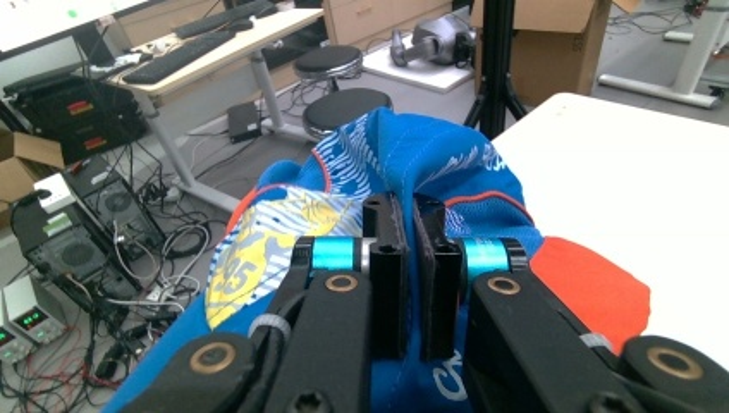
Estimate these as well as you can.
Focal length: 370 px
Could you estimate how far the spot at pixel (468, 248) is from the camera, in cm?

8.4 centimetres

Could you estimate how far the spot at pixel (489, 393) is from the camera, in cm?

6.9 centimetres

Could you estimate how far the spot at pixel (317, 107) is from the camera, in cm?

133.8 centimetres

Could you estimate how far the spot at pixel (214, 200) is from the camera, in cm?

163.1 centimetres

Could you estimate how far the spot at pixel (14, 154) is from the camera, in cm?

180.3 centimetres

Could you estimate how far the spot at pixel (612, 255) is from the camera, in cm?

41.1 centimetres

